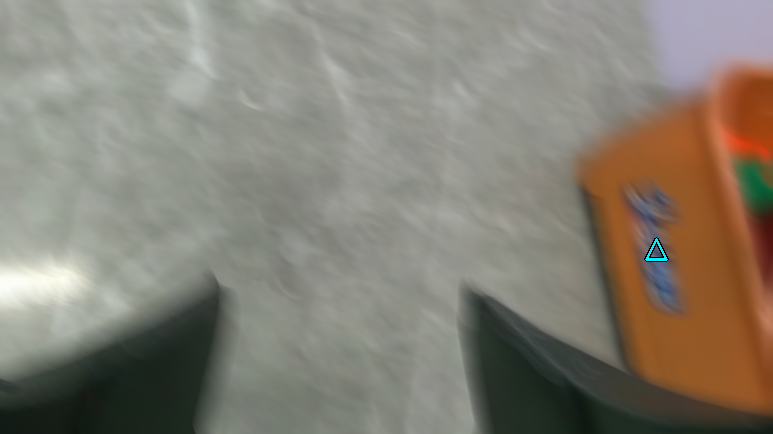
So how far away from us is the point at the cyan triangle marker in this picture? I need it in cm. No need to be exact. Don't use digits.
Forty-nine centimetres.
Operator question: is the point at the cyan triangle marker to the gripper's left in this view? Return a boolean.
False
